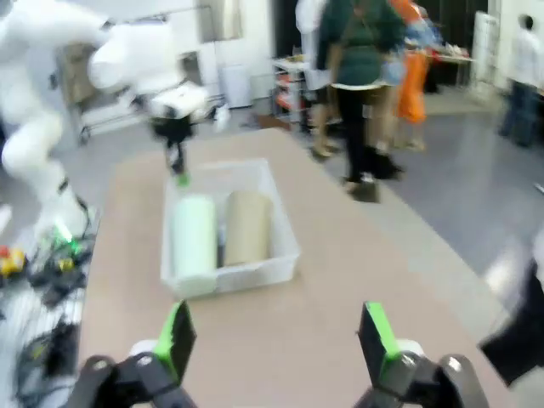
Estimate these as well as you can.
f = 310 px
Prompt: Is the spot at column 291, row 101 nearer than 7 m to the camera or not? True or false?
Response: True

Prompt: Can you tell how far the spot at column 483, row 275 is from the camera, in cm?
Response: Around 152.0 cm

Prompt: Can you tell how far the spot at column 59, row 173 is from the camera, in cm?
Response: Around 75.2 cm

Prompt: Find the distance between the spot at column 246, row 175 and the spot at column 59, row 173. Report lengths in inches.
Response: Around 22.5 in

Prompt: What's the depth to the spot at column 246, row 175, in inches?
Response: Around 26.8 in

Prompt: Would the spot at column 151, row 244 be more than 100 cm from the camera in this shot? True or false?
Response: False

